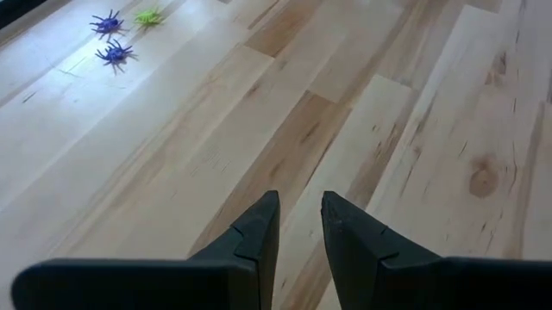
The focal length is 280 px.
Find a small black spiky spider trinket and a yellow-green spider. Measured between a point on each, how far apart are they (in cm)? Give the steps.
Small black spiky spider trinket: pixel (116, 55), depth ≈ 27.2 cm
Yellow-green spider: pixel (148, 18), depth ≈ 29.7 cm
Difference in the image plane ≈ 5.3 cm
Depth difference = 29.7 - 27.2 = 2.5 cm
Straight-line distance = √(difference in the image plane² + depth difference²) = √(5.3² + 2.5²) = 5.9 cm
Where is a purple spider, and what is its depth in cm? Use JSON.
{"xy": [108, 26], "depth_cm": 29.3}
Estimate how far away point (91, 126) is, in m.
0.234
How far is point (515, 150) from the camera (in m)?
0.215
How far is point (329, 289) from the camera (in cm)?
17.2
